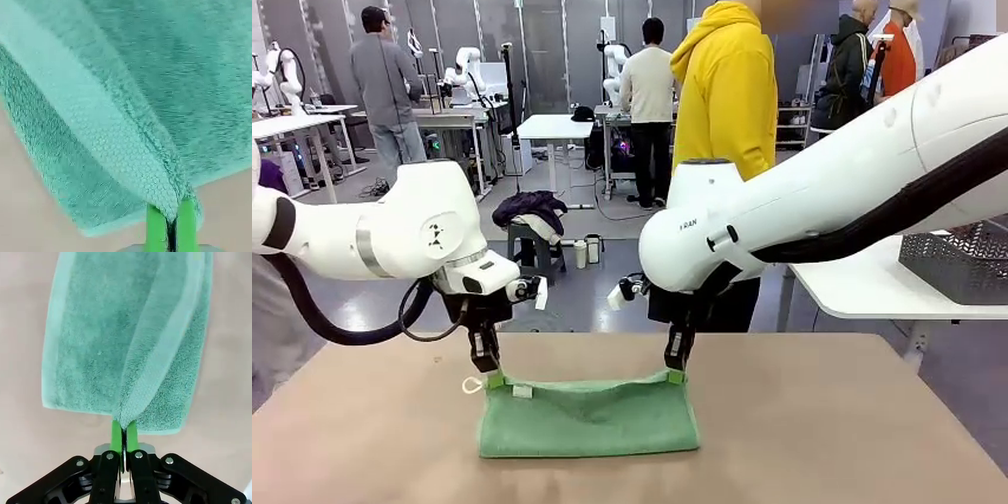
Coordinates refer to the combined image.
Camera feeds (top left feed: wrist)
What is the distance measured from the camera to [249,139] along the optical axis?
8.71 inches

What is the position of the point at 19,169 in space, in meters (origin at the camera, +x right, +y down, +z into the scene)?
(-0.075, 0.030, 0.246)

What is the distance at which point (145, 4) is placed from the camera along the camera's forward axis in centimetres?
20.1

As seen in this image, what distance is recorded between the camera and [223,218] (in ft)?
0.797

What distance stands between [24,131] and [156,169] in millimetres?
127

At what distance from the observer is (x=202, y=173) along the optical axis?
0.232 m

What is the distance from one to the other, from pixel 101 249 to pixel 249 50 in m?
0.175

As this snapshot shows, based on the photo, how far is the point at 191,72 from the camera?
0.694ft

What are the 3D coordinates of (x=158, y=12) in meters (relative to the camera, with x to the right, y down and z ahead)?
(0.018, -0.066, 0.202)

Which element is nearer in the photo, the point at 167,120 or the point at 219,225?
the point at 167,120

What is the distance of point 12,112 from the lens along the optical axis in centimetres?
23.3

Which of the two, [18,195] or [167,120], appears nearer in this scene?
[167,120]

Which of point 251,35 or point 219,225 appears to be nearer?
point 251,35

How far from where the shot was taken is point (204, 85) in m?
0.213

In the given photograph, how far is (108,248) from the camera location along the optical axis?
25.9cm

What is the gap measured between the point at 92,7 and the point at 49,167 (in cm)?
10.9

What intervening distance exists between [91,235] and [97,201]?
31mm

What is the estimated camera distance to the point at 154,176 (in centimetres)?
13.8

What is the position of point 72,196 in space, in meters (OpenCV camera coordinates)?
(-0.038, 0.049, 0.247)

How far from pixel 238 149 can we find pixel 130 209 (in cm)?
8.4

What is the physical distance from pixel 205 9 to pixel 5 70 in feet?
0.425
